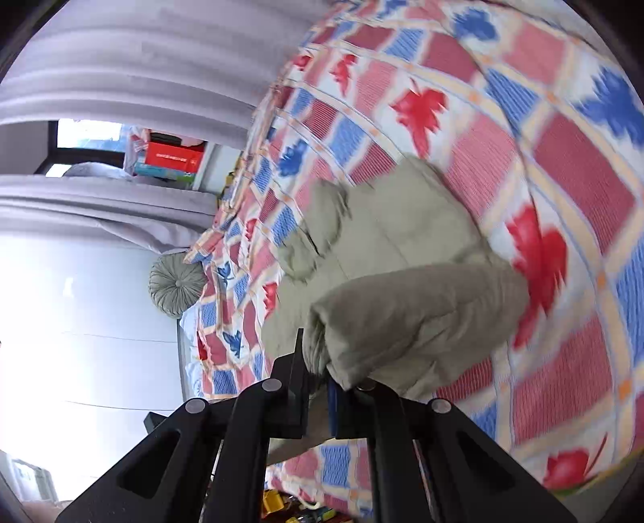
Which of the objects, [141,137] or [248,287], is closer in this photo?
[248,287]

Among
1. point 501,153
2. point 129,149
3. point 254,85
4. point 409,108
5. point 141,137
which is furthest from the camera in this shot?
point 129,149

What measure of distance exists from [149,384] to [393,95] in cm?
141.0

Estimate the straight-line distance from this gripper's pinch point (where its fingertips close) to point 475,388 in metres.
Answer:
0.205

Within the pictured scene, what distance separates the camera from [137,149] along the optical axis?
111.5cm

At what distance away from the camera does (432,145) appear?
0.300m

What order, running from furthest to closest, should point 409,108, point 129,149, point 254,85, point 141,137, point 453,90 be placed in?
point 129,149, point 141,137, point 254,85, point 409,108, point 453,90

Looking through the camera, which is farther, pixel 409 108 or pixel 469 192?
pixel 409 108

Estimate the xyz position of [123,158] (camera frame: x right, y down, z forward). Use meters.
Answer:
(-1.337, -0.814, 1.198)

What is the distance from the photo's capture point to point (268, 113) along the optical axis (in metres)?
0.741

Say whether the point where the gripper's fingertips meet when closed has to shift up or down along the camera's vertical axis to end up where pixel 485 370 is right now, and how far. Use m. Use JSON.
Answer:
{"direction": "down", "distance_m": 0.064}

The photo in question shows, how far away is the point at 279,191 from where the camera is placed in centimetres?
64.9

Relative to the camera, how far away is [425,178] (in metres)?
0.288

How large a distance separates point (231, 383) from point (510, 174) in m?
0.981

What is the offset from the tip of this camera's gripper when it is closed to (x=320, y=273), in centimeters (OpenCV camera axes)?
(0.9, -3.9, 34.8)

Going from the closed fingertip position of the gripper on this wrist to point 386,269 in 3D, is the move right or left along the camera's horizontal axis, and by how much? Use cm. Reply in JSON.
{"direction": "right", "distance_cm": 10.1}

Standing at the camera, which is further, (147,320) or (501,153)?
(147,320)

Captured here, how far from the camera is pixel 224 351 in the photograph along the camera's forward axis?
2.859 feet

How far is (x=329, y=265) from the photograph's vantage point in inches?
17.94

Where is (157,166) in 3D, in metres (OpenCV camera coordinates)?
(-0.873, -0.602, 1.077)

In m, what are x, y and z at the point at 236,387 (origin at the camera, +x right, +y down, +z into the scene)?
(-0.290, 0.416, 0.821)

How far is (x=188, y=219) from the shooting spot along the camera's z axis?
1.211m

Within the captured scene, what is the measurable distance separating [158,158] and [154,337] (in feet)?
3.156

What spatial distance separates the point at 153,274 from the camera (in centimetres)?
111.6

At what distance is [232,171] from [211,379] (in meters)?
1.024

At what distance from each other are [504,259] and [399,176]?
0.638ft

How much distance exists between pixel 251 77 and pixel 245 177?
16.71 inches
